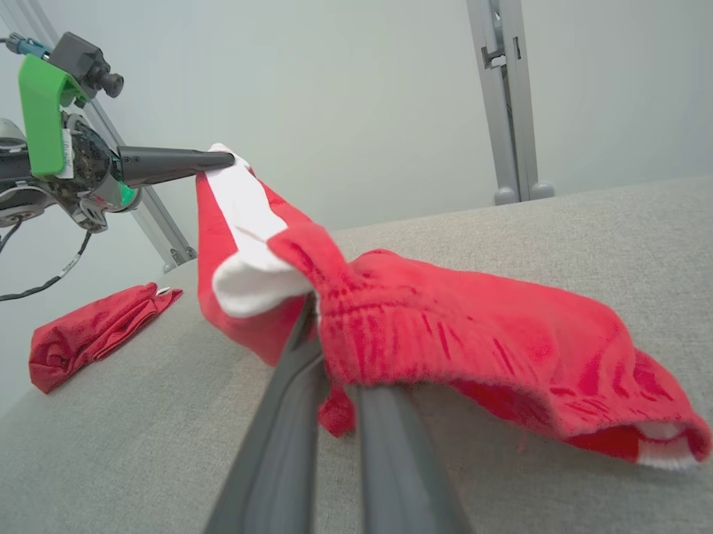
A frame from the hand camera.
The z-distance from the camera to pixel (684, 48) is 22 inches.
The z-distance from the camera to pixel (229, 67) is 32 inches.
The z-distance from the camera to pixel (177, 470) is 10 inches.
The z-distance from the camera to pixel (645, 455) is 7 inches.
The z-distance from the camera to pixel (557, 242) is 13 inches.
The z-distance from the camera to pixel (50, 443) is 14 inches.
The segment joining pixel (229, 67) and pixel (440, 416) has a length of 34 inches.
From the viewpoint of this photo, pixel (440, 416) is 9 inches away.
